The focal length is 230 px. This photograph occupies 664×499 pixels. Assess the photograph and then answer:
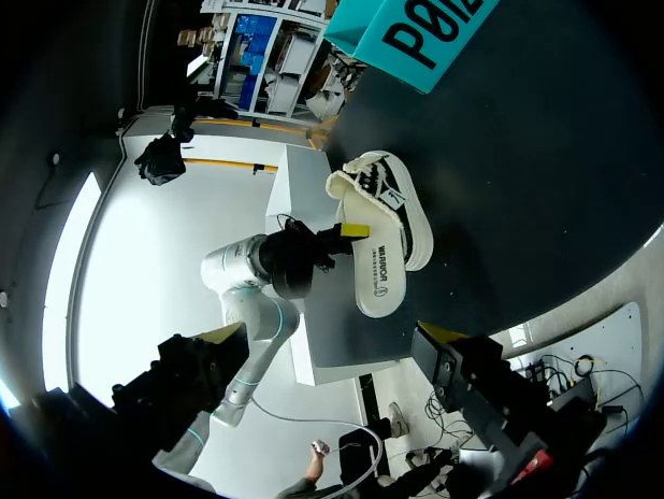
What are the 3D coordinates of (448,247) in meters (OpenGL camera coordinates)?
(0.163, 0.002, -0.288)

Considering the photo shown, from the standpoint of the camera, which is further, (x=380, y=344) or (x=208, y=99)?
(x=208, y=99)

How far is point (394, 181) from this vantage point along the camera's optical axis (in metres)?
0.34

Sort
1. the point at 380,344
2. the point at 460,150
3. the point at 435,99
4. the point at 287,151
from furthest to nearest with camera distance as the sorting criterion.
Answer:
the point at 287,151 > the point at 380,344 > the point at 435,99 > the point at 460,150

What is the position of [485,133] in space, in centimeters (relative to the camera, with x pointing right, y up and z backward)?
(20.2, 15.2, -21.9)

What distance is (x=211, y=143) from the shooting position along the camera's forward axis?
184.1 cm

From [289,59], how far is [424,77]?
199.5 cm

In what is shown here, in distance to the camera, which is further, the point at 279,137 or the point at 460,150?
the point at 279,137

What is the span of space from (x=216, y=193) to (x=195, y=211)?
0.865ft

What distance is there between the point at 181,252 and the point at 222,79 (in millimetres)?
1772

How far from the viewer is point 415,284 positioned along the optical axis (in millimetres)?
344

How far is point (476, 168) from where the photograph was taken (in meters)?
0.24

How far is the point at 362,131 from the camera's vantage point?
0.51m

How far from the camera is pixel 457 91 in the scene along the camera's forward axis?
0.809ft

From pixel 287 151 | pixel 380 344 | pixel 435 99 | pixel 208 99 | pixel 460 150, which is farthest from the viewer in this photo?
pixel 208 99

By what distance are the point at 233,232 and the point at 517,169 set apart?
1.85 metres

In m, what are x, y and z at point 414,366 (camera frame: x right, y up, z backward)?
(0.519, -0.738, -1.229)

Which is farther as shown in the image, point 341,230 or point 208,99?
point 208,99

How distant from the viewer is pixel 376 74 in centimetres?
44.2

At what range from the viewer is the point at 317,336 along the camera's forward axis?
0.72 metres

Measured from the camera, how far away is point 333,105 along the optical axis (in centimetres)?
208.7

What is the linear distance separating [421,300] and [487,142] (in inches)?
9.92

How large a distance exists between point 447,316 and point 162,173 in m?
1.72
